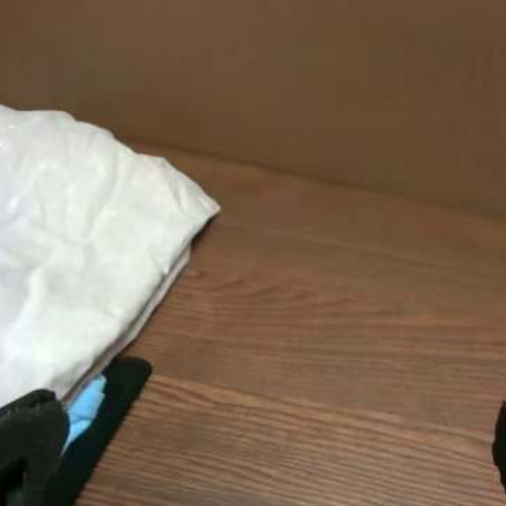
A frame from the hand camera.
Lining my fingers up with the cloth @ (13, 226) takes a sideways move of 0.190m left.
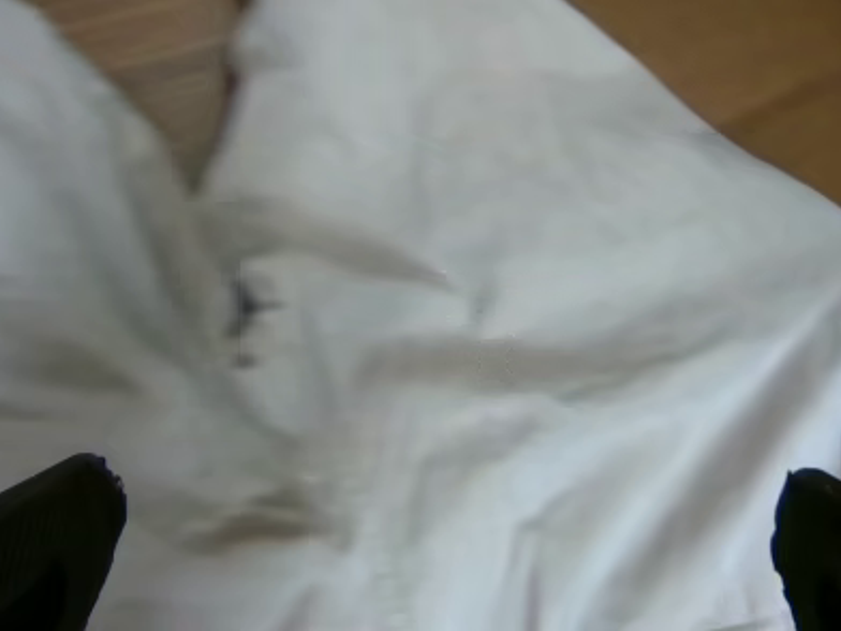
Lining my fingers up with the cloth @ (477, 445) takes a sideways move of 0.014m right.
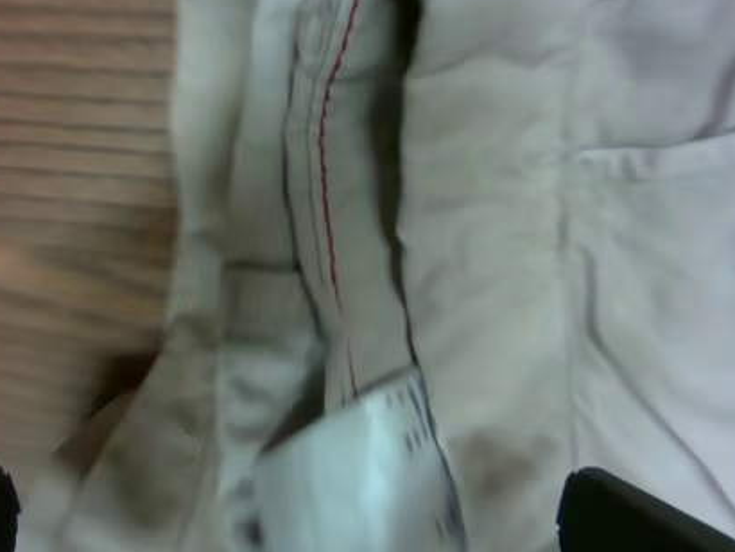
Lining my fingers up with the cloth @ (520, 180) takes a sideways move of 0.065m right.
